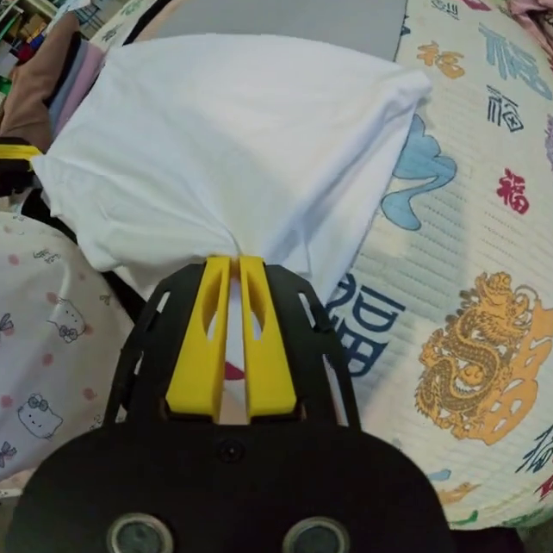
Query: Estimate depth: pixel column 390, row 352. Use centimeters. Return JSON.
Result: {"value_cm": 22.1}
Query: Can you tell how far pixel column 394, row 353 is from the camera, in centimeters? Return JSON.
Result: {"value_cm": 22.0}
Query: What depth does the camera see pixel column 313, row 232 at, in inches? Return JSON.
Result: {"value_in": 8.6}
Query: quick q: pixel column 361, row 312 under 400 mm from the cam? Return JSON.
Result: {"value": true}
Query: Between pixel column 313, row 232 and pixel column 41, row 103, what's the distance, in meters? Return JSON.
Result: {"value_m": 0.563}
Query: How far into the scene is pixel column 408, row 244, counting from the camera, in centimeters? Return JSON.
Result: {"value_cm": 21.6}
